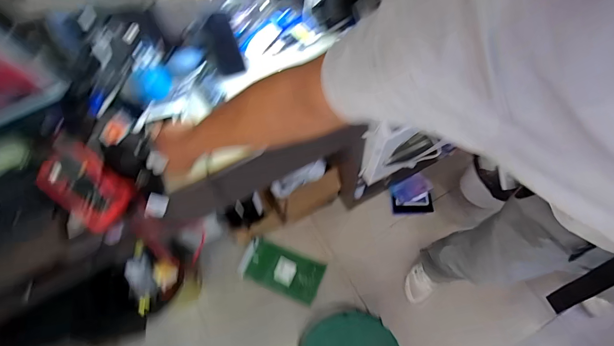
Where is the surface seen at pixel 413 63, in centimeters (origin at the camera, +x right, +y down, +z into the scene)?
(8.2, -8.4, 23.9)

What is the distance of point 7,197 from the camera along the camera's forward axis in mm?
635

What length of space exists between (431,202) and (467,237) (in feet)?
1.711

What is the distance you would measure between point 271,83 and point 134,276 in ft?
3.267

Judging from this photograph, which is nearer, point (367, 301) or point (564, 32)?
point (564, 32)

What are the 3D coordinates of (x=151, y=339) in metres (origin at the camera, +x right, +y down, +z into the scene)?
(-0.594, 0.637, 1.193)

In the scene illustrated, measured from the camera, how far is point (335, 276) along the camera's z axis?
1.298 meters

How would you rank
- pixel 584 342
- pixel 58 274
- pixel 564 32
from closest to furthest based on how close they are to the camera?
1. pixel 564 32
2. pixel 58 274
3. pixel 584 342

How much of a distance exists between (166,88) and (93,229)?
336mm

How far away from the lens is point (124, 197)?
0.611 metres

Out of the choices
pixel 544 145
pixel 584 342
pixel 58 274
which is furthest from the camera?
pixel 584 342

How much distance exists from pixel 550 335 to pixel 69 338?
1.636 m

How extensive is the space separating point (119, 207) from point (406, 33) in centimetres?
60.1

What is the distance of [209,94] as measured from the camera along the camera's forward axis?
0.717 meters

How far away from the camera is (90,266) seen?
29.37 inches

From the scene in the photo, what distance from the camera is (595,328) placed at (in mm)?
1071

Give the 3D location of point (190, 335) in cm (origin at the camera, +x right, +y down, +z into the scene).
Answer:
(-46.1, 64.1, 122.9)

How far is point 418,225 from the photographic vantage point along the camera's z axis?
1345mm

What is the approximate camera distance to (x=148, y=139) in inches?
25.84

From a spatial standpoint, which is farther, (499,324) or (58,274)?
(499,324)

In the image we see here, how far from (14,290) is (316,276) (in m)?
0.936

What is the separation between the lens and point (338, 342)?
798 millimetres

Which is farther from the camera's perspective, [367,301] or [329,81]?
[367,301]
